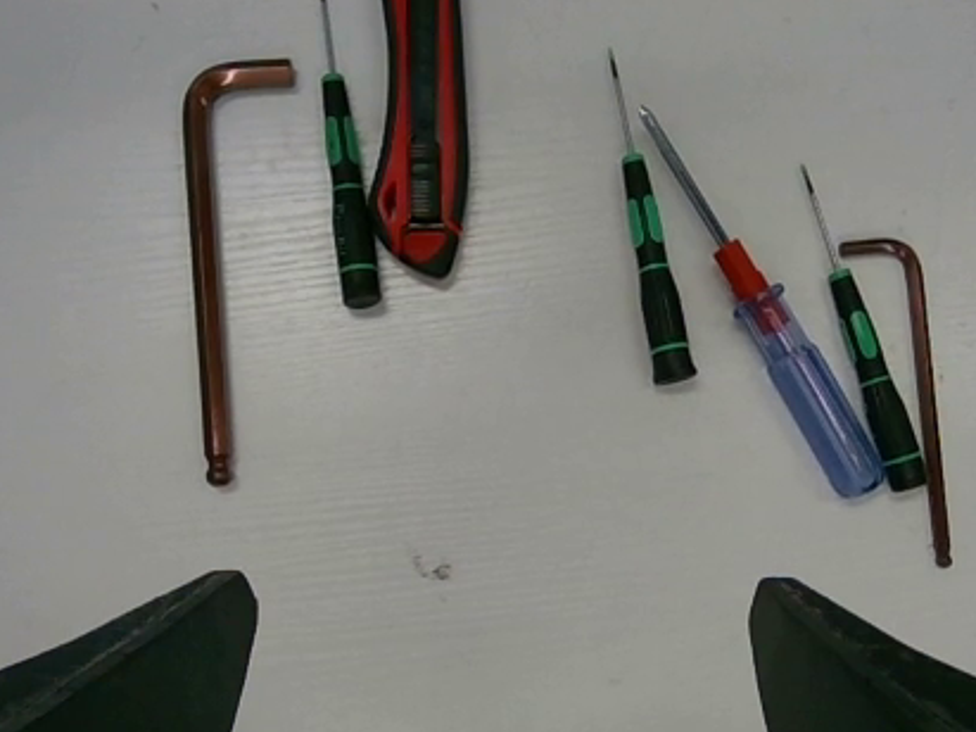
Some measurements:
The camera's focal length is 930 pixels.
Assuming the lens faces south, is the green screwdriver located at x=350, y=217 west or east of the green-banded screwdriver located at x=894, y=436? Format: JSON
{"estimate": "east"}
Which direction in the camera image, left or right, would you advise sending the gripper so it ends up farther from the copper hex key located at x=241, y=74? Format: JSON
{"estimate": "right"}
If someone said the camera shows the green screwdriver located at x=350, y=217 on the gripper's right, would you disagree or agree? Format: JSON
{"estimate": "disagree"}
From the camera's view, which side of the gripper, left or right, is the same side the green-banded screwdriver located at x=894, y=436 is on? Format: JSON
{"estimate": "right"}
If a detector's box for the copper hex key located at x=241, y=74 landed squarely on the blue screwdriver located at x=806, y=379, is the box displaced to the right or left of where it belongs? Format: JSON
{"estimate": "right"}
